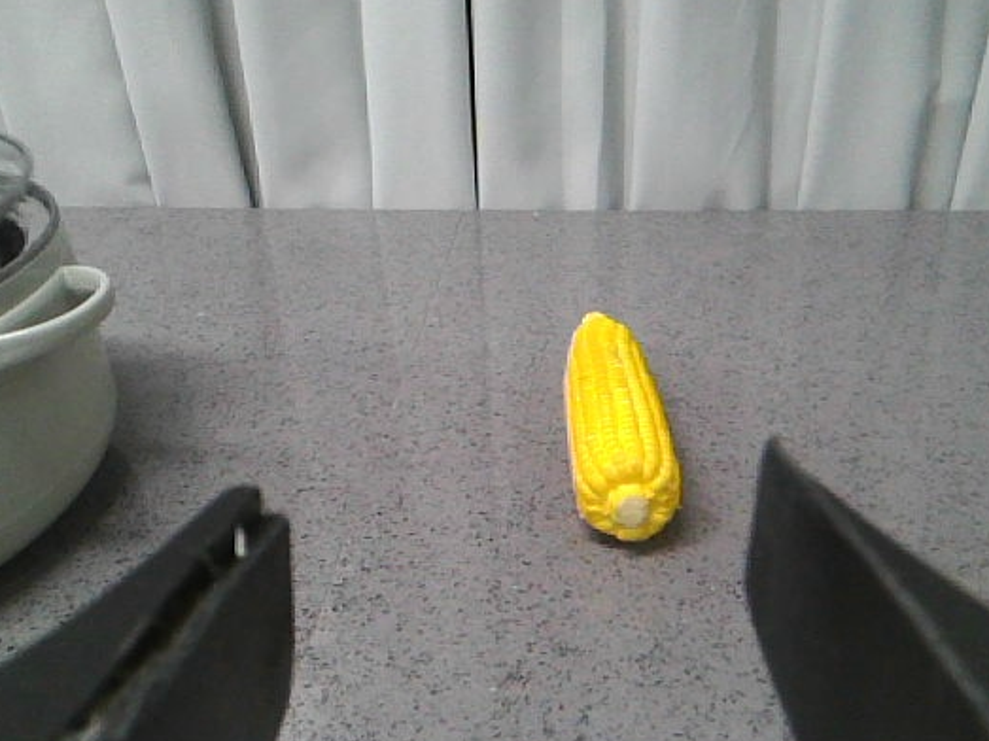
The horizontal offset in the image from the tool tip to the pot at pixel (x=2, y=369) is 20 centimeters left.
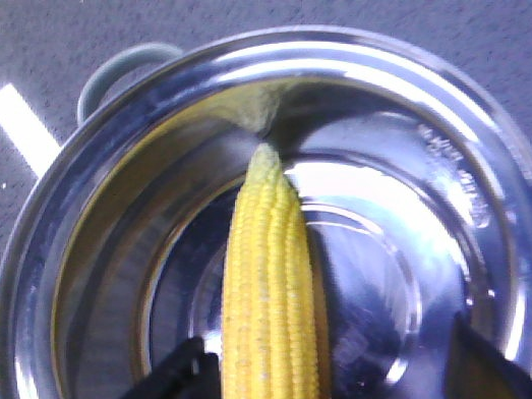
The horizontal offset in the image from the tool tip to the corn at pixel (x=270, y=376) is 3 centimeters left.
